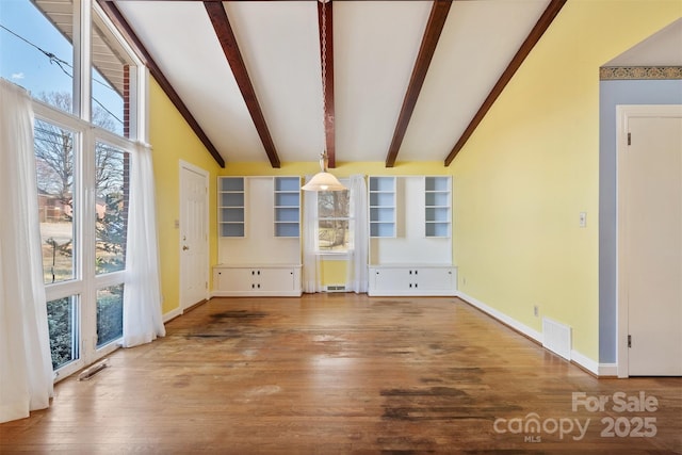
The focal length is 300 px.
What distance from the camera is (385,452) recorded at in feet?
5.52

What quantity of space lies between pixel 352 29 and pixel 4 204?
330 cm

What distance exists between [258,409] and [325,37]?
3.53m

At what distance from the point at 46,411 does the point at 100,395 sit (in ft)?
0.97

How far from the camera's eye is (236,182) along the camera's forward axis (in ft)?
19.0

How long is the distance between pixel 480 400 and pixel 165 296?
3827 mm

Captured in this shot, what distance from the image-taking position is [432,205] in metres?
5.83

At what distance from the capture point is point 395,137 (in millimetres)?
4898

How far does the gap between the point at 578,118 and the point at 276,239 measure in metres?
4.78

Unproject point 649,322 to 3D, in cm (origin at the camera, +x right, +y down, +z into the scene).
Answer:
(254, 78, 248)

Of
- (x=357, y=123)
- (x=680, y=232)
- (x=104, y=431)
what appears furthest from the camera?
(x=357, y=123)

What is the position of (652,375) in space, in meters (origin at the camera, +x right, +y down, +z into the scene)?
(2.57, 1.22, 2.49)

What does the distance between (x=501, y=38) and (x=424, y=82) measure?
0.93 meters

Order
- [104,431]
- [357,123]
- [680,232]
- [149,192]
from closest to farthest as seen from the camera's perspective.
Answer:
1. [104,431]
2. [680,232]
3. [149,192]
4. [357,123]

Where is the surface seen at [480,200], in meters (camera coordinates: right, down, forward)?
(2.13, -0.41, 4.62)

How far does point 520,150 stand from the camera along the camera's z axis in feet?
11.6

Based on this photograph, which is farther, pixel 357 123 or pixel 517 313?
pixel 357 123

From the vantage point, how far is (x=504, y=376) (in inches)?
99.7

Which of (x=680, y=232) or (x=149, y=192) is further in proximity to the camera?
(x=149, y=192)

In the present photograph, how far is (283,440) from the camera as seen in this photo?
1.78m

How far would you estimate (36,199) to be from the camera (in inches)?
86.6

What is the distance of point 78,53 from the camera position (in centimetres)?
279

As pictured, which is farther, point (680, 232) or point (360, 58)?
point (360, 58)
